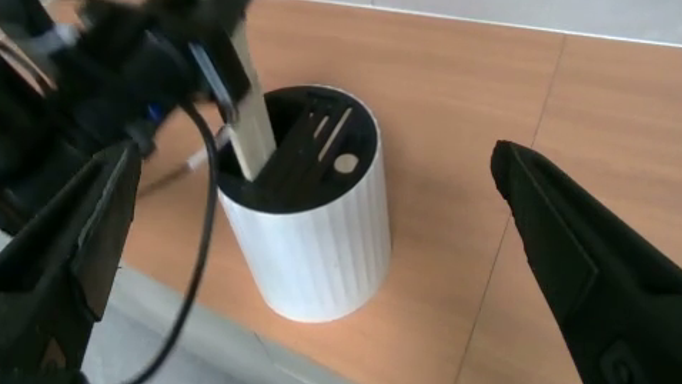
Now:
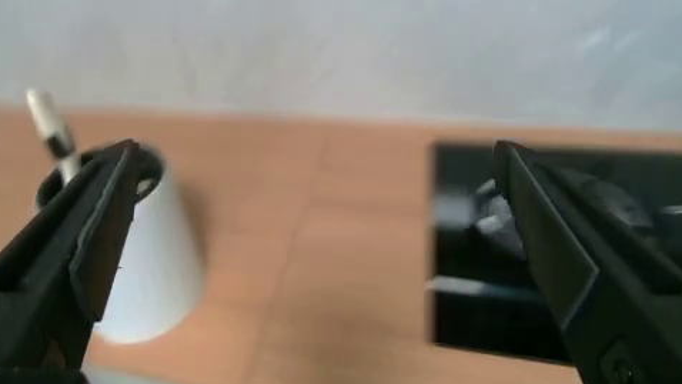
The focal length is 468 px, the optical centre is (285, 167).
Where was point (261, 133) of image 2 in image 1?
[460, 47]
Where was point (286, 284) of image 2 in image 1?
[498, 282]
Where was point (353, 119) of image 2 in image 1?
[596, 36]
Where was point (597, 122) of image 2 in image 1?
out of view
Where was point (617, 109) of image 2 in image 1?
out of view
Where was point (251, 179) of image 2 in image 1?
[448, 115]
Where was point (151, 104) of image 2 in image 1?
out of view
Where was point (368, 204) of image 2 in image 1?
[619, 178]
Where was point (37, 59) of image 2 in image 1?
out of view
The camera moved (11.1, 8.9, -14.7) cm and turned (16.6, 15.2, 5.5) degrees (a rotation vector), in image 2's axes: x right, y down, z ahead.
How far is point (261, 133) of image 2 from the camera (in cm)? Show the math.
Match in image 1: (460, 47)
Lens distortion: small
Corrected for the turn = (460, 47) rotated by (-16.6, -15.2, -5.5) degrees = (320, 179)
Parallax in x = 320 − 261 = 59 px
Pixels from centre = 320 − 285 = 35 px
Depth = (focal length × move right − pixels from centre × move ahead) ÷ parallax = (468 × 11.1 − 35 × (-14.7)) ÷ 59 = (5194.8 − (-514.5)) ÷ 59 = 5709.3 ÷ 59 = 96.8 cm
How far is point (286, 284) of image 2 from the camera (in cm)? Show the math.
Match in image 1: (498, 282)
Lens distortion: small
Corrected for the turn = (498, 282) rotated by (-16.6, -15.2, -5.5) degrees = (392, 407)
Parallax in y = 407 − 284 = 123 px
Pixels from centre = 407 − 167 = 240 px
Depth = (focal length × move down − pixels from centre × move ahead) ÷ parallax = (468 × 8.9 − 240 × (-14.7)) ÷ 123 = (4165.2 − (-3528)) ÷ 123 = 7693.2 ÷ 123 = 62.5 cm
